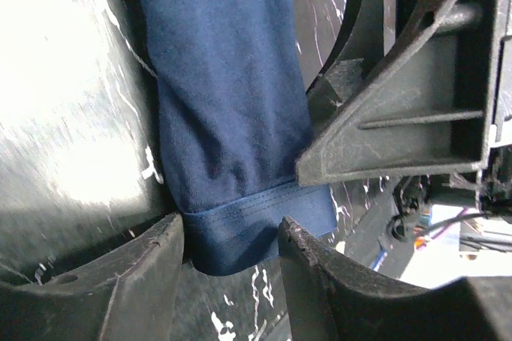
> How far is the blue cloth at (236, 131) laterally from where the fingertips are (centimeters)? Answer in JSON. Positive means left.
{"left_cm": -0.4}
> How far does the hand need to go straight ahead to be even with the blue cloth at (236, 131) (centimeters)? Answer in JSON.
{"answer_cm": 2.7}
